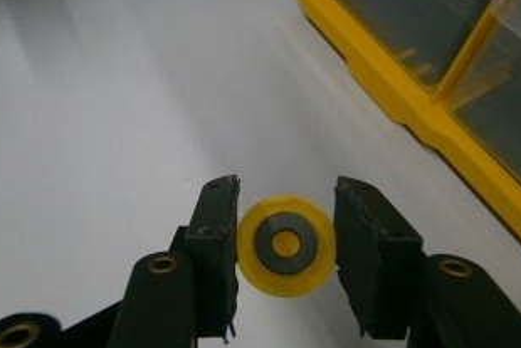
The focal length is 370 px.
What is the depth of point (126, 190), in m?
0.22
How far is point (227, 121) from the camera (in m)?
0.24
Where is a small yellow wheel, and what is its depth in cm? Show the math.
Location: (286, 231)
Edge pixels: (286, 195), (286, 296)
Apparent size = 296 - 195 = 101 px
Physical size ~ 2.4 cm
Distance = focal length * physical size / apparent size = 370 * 2.4 / 101 = 8.8 cm
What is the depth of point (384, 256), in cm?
6.8
